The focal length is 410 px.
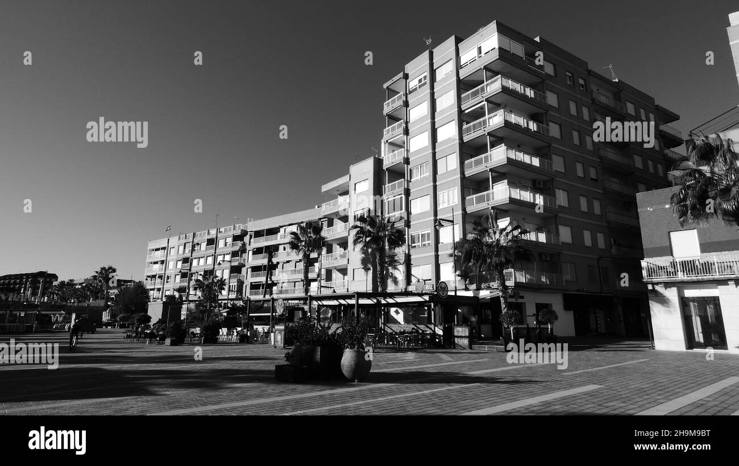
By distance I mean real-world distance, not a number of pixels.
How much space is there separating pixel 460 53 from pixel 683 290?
28.5 m

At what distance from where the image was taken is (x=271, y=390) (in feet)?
29.3

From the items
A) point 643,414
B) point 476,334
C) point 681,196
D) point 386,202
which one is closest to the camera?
point 643,414

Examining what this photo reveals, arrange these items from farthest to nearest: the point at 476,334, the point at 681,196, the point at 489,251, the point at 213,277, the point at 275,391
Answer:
the point at 213,277 → the point at 476,334 → the point at 489,251 → the point at 681,196 → the point at 275,391

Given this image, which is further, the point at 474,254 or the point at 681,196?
the point at 474,254

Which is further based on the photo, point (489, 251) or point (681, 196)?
point (489, 251)

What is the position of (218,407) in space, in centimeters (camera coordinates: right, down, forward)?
(-260, 300, 695)

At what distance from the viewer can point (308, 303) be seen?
28.4m

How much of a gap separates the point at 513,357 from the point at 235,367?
445 inches

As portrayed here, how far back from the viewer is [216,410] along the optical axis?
672 centimetres

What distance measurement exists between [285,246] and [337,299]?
111 ft

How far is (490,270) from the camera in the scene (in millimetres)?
31391

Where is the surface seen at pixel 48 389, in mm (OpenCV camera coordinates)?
(-7076, 3447, 8922)

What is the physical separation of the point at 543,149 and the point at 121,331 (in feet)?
175

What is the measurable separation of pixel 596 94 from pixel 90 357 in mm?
48730

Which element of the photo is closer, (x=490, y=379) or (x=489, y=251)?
(x=490, y=379)

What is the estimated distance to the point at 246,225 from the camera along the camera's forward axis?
6562cm

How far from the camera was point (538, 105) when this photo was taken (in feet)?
119

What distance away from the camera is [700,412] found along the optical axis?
21.8 ft

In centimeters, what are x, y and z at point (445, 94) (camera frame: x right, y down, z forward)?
(725, -1328, 3872)

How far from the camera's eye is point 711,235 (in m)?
20.5

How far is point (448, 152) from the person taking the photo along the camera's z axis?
3694 centimetres
